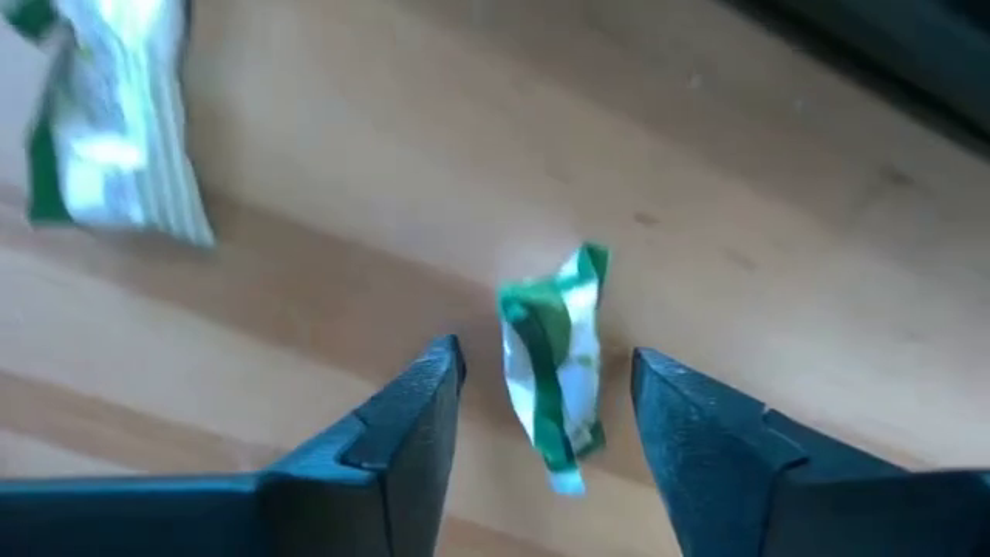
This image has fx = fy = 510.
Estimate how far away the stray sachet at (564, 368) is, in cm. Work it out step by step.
Physical size ~ 1.8 cm
Edges: (504, 367), (598, 370)
Size in the image = sqrt((598 - 504)**2 + (370 - 367)**2) = 94 px
Depth = focal length * physical size / size in the image = 510 * 1.8 / 94 = 9.8 cm
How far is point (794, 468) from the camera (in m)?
0.059
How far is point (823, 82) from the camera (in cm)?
9.0
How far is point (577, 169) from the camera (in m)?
0.092
